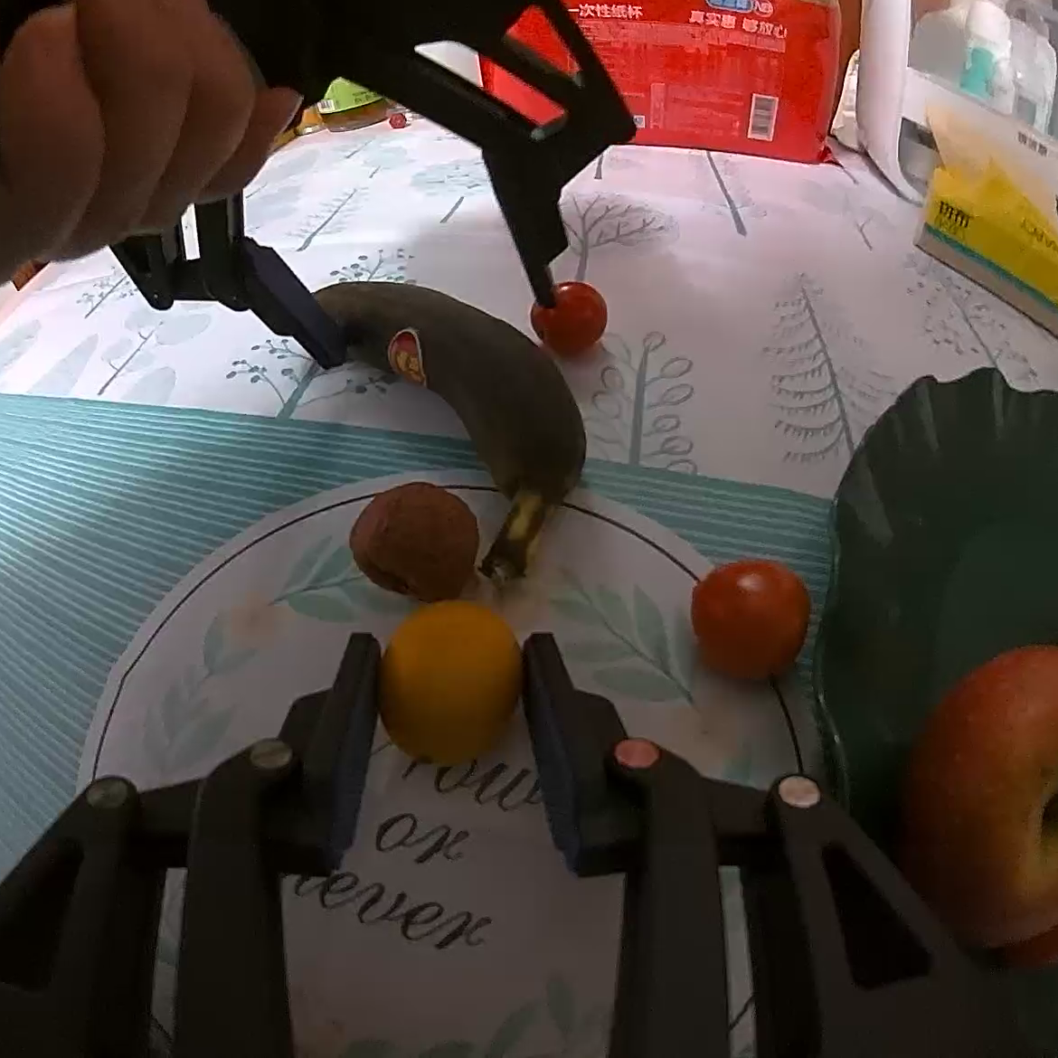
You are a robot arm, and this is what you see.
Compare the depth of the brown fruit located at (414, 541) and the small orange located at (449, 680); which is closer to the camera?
the small orange
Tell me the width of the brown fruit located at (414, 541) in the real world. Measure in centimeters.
about 3.1 cm
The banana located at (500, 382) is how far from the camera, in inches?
about 6.2 in
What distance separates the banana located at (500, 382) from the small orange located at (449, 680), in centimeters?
about 8.9 cm
